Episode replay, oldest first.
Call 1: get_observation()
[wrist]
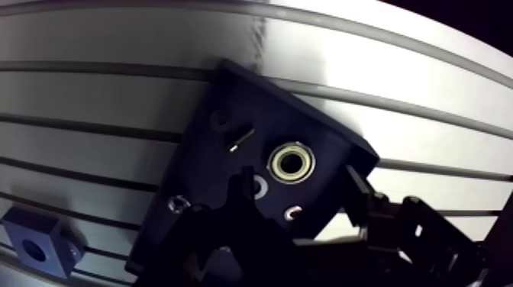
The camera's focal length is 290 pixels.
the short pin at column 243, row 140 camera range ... 20.2 cm
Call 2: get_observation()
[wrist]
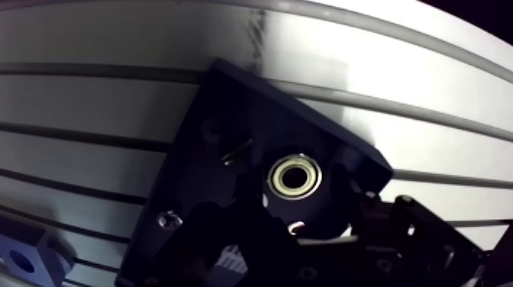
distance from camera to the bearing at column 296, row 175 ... 18.2 cm
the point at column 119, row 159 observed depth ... 19.6 cm
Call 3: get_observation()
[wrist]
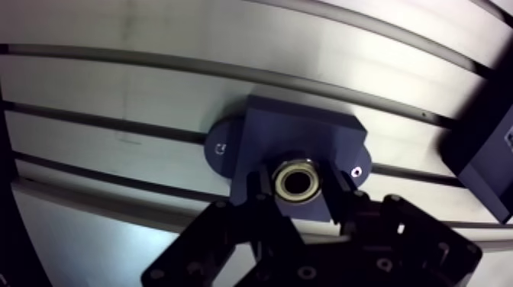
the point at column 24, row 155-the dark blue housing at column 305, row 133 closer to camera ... the dark blue housing at column 305, row 133
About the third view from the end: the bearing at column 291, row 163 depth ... 21.4 cm
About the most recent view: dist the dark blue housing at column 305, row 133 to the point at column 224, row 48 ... 7.1 cm
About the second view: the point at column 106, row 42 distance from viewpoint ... 15.8 cm
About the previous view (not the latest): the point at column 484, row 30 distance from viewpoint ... 14.5 cm
